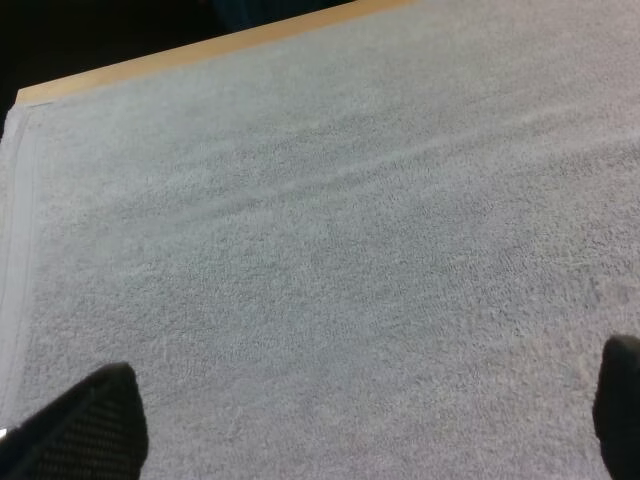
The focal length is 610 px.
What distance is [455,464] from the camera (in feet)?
1.041

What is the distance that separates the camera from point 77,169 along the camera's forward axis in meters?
0.550

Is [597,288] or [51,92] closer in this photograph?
[597,288]

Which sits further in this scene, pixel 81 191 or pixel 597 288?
pixel 81 191

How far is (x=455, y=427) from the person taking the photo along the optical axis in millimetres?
330

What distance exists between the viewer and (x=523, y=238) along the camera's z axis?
0.412 metres

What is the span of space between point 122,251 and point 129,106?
0.204 meters

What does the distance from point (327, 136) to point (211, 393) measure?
0.821ft

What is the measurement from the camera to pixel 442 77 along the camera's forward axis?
1.826 ft

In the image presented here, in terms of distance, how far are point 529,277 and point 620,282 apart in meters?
0.053

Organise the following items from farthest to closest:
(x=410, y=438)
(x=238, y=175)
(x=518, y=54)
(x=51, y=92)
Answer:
(x=51, y=92)
(x=518, y=54)
(x=238, y=175)
(x=410, y=438)

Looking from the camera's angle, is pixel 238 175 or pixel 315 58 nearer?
pixel 238 175

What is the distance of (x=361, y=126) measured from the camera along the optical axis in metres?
0.526

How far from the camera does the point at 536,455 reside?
1.029 feet

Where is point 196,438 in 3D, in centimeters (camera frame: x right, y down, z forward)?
(-7.8, 10.8, 35.3)

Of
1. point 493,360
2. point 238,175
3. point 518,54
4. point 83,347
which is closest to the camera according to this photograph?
point 493,360

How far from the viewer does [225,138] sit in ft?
1.792

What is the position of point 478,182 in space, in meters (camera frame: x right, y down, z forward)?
(0.109, -0.051, 0.456)

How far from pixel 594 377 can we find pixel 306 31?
0.471m

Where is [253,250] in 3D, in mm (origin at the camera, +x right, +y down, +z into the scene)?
(-58, 0, 446)

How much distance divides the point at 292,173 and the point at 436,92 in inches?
6.06

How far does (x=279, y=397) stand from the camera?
36.1cm

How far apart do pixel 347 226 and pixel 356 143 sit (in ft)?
0.319
